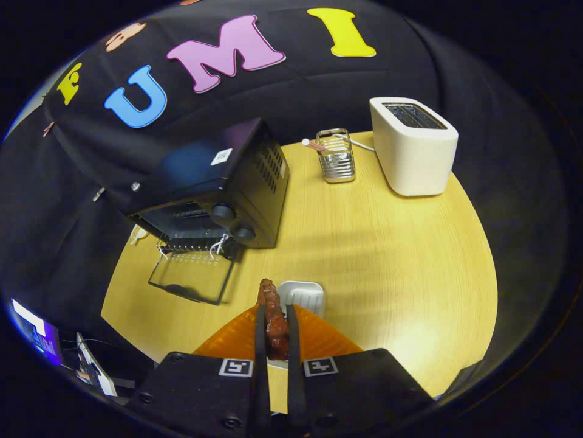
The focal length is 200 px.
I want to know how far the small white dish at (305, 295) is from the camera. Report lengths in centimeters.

The depth is 25.8 centimetres.

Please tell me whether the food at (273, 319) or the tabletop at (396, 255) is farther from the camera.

The tabletop, it's more distant.

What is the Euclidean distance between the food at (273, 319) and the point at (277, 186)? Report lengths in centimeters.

The distance is about 31.9 centimetres.

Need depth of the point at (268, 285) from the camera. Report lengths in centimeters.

Looks like 16.6 centimetres.

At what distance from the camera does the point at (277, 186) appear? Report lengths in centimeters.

Looks like 39.3 centimetres.

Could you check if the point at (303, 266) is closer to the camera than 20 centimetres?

no

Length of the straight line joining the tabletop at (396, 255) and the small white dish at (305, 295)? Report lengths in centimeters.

It comes to 16.1 centimetres.

